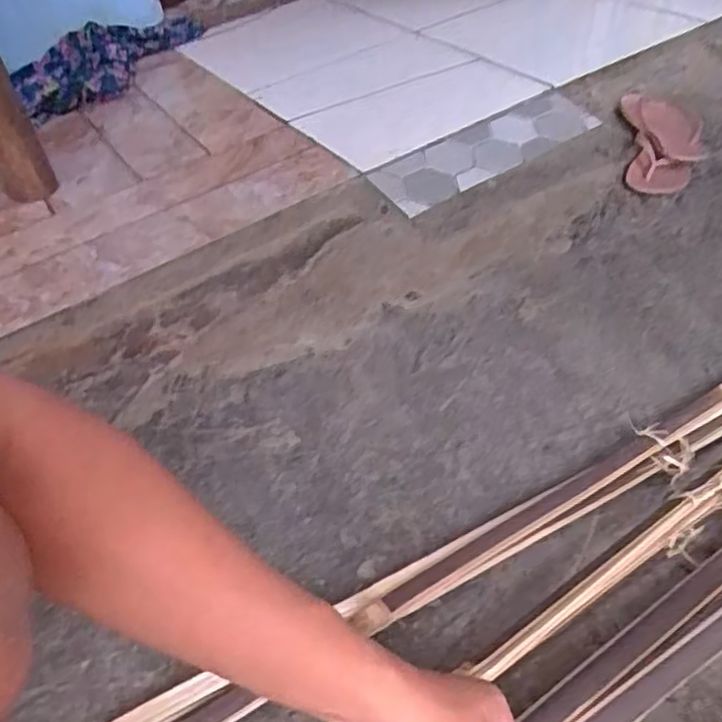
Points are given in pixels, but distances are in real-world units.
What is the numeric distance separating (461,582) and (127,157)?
0.958 m

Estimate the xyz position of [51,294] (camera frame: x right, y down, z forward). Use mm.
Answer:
(-429, -92, 943)

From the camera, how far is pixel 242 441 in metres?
0.764

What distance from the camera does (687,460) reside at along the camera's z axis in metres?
0.662

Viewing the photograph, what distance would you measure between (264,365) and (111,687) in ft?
1.292

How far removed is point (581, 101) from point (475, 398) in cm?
68.3

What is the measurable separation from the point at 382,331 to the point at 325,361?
0.087 metres

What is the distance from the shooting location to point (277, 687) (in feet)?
1.182

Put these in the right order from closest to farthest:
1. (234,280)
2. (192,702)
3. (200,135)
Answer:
(192,702)
(234,280)
(200,135)

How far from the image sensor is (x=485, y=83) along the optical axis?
3.817 ft

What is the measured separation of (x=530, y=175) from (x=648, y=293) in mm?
283

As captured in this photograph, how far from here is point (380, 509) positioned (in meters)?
0.675

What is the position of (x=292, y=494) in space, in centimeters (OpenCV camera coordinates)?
(-7.0, 13.7, 69.8)

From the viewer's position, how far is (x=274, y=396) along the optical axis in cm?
80.8

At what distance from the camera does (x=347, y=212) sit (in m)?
1.040

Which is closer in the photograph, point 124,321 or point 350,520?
point 350,520

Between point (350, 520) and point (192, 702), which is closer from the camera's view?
point (192, 702)

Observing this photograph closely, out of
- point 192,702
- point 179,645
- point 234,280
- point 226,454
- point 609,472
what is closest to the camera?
point 179,645

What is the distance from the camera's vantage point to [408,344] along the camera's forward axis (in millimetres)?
846

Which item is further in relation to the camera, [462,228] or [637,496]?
[462,228]

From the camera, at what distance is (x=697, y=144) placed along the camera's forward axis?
3.520 ft

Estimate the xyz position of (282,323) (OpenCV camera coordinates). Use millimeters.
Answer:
(-103, -49, 894)

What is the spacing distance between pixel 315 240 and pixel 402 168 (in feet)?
0.618
